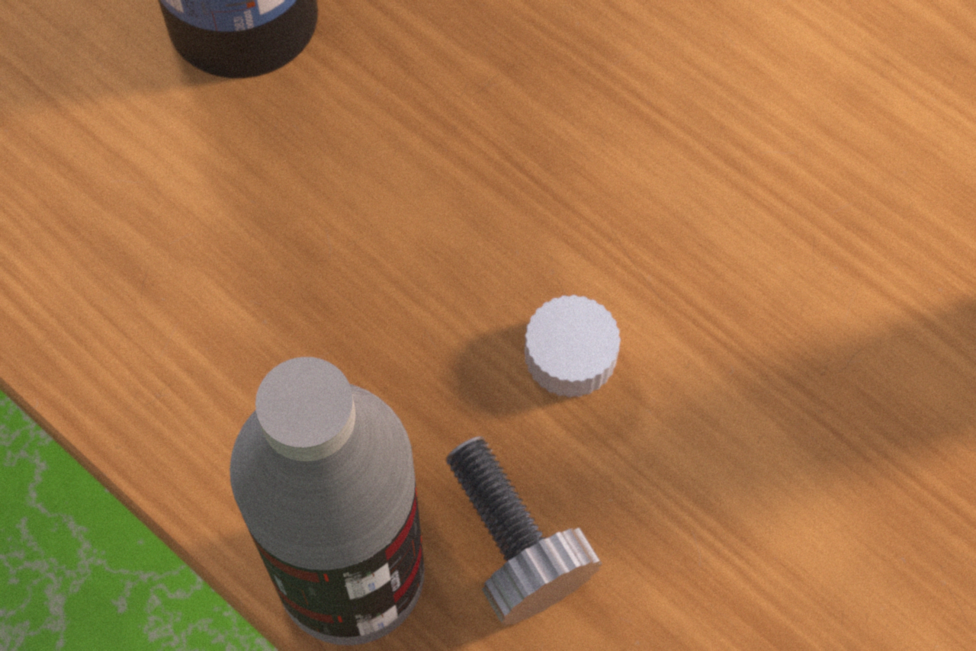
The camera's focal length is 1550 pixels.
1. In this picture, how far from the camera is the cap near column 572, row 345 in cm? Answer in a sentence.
The cap near column 572, row 345 has a depth from the camera of 68.2 centimeters.
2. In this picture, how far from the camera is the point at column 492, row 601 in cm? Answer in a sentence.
The point at column 492, row 601 has a depth from the camera of 62.8 centimeters.
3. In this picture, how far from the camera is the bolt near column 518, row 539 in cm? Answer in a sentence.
The bolt near column 518, row 539 has a depth from the camera of 63.3 centimeters.
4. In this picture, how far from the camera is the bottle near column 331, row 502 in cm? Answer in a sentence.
The bottle near column 331, row 502 has a depth from the camera of 50.4 centimeters.
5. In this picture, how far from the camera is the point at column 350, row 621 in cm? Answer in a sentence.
The point at column 350, row 621 has a depth from the camera of 60.8 centimeters.
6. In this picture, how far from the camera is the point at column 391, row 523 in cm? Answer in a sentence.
The point at column 391, row 523 has a depth from the camera of 52.7 centimeters.
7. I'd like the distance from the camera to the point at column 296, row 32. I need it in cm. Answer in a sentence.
From the lens, the point at column 296, row 32 is about 75.0 centimeters away.
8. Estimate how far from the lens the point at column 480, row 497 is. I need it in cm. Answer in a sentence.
The depth of the point at column 480, row 497 is 64.0 centimeters.
